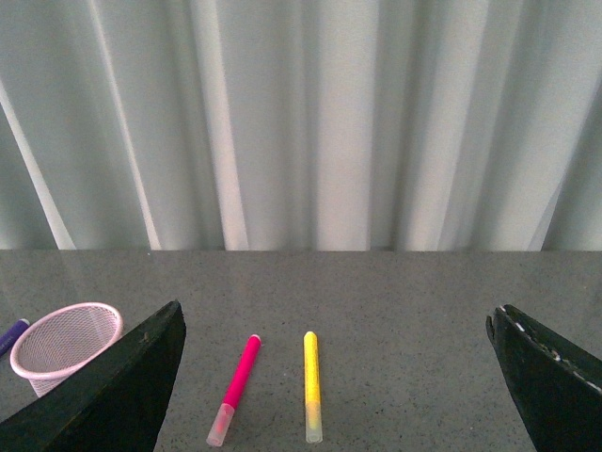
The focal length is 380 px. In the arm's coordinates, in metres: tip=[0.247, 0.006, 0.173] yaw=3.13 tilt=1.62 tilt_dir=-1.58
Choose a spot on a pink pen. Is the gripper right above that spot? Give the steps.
Pink pen: at (236, 387)
Spot straight below the gripper: below the image
Gap right in the image: about -0.086 m
Gap up in the image: about 0.197 m
Image right, in the arm's axes = (cos(yaw), sin(yaw)) = (cos(3.13), sin(3.13)) = (-1.000, 0.012)
Image up, in the arm's axes = (-sin(yaw), cos(yaw)) = (-0.012, -1.000)
Move = gap right * image right + gap up * image up = -0.086 * (-1.000, 0.012) + 0.197 * (-0.012, -1.000) = (0.084, -0.198) m
New position = tip + move = (0.247, 0.006) + (0.084, -0.198) = (0.331, -0.192) m
Length of the move = sqrt(0.084^2 + (-0.198)^2) = 0.215 m
Lined up (within 0.02 m)? 0.215 >= 0.02, so no
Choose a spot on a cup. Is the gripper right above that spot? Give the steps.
Cup: at (63, 345)
Spot straight below the gripper: below the image
Gap right in the image: about -0.253 m
Gap up in the image: about 0.198 m
Image right, in the arm's axes = (cos(yaw), sin(yaw)) = (cos(3.13), sin(3.13)) = (-1.000, 0.012)
Image up, in the arm's axes = (-sin(yaw), cos(yaw)) = (-0.012, -1.000)
Move = gap right * image right + gap up * image up = -0.253 * (-1.000, 0.012) + 0.198 * (-0.012, -1.000) = (0.251, -0.201) m
New position = tip + move = (0.247, 0.006) + (0.251, -0.201) = (0.498, -0.195) m
Length of the move = sqrt(0.251^2 + (-0.201)^2) = 0.322 m
Lined up (within 0.02 m)? 0.322 >= 0.02, so no
